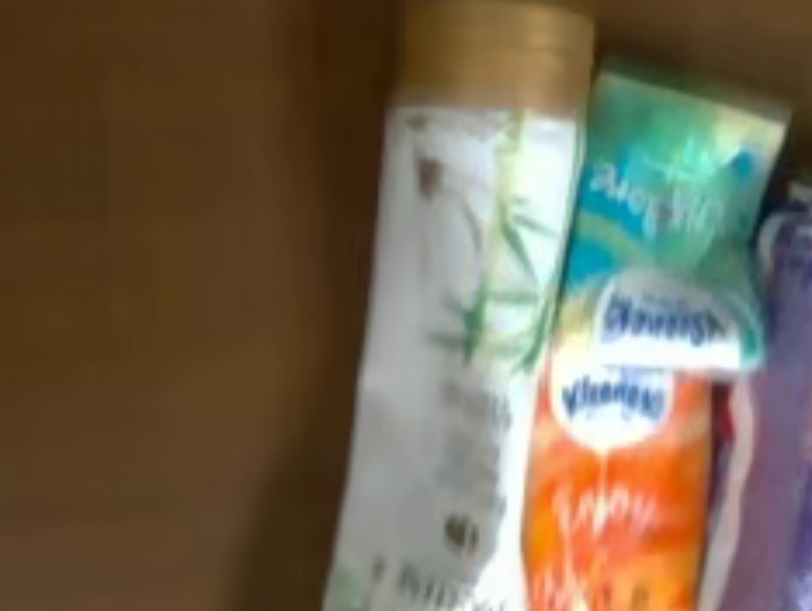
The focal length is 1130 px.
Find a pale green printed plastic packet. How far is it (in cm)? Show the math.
Location: (678, 151)
Endpoints: (655, 365), (694, 97)
Apparent span = √((694 − 655)² + (365 − 97)²) = 271 px
Real span ≈ 6.8 cm
Distance from the camera = focal length × real span ÷ apparent span = 1130 × 6.8 ÷ 271 = 28.4 cm
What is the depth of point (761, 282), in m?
0.278
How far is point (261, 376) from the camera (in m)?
0.313
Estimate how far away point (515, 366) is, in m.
0.264
